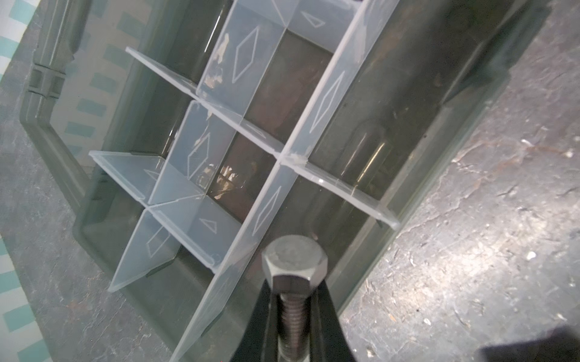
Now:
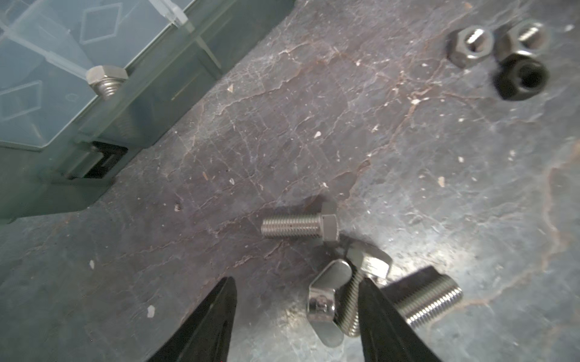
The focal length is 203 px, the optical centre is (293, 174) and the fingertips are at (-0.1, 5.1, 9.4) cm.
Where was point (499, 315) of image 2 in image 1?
out of view
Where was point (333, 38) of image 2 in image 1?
[519, 130]
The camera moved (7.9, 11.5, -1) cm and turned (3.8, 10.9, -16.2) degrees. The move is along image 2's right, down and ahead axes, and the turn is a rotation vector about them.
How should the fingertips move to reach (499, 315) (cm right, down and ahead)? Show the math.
In image 1: out of view, so can't triangulate
Estimated depth ≈ 12.6 cm
Right of the camera ≈ 12.8 cm
Down from the camera ≈ 8.2 cm
Offset = (right, down, depth) - fingertips = (12.8, 8.2, 12.6) - (-0.1, 5.1, 9.4) = (12.9, 3.1, 3.2) cm
Would closing now pinch that exact spot? no
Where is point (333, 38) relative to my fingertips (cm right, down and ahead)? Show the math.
In image 1: (519, 130)
Lens distortion: small
Corrected for the turn = (519, 130) rotated by (-3.8, -10.9, 16.2) degrees = (448, 199)
Parallax in y = 199 - 38 = 161 px
Pixels from centre = 199 - 174 = 25 px
Depth = (focal length * move down - pixels from centre * move ahead) / parallax = (203 * 11.5 - 25 * (-1)) / 161 = (2334.5 - (-25)) / 161 = 2359.5 / 161 = 14.7 cm
Right of the camera ≈ 2.9 cm
Down from the camera ≈ -9.2 cm
Offset = (right, down, depth) - fingertips = (2.9, -9.2, 14.7) - (-0.1, 5.1, 9.4) = (3.0, -14.3, 5.3) cm
Would closing now pinch that exact spot? no
